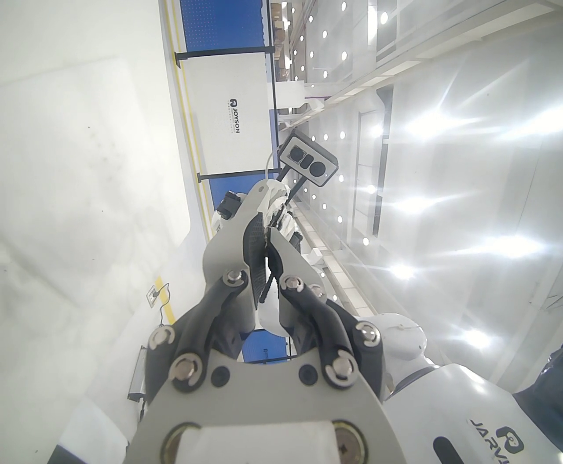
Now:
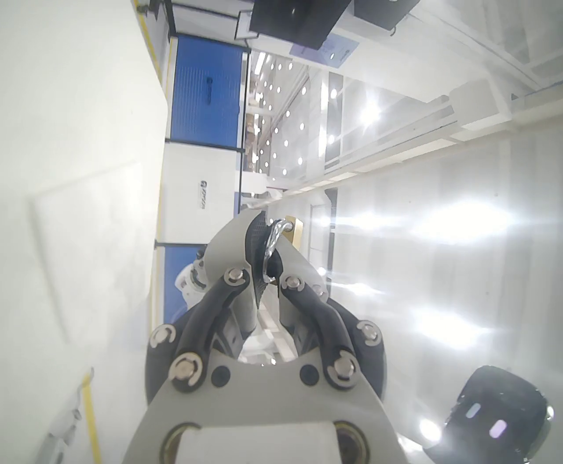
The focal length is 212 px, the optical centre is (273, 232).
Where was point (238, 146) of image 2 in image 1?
[267, 45]
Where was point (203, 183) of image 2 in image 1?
[233, 101]
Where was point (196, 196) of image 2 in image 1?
[228, 118]
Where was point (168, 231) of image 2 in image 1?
[207, 163]
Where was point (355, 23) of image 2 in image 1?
out of view
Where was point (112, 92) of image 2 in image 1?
out of view
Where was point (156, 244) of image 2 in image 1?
[200, 177]
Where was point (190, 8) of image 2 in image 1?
out of view
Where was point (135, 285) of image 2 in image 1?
[170, 222]
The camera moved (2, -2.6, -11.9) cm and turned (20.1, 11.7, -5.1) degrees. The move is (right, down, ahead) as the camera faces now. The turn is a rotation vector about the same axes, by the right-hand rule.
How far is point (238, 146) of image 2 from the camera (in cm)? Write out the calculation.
Match in image 1: (267, 45)
Lens distortion: too large to triangulate
Depth by eye ≈ 309.5 cm
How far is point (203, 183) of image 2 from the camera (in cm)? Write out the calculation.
Match in image 1: (233, 101)
Lens distortion: small
Corrected for the turn = (233, 101) rotated by (-20.1, -11.7, 5.1) degrees = (202, 180)
Parallax in y = 180 − 183 = -3 px, too small to triangulate
Depth by eye ≈ 304.3 cm
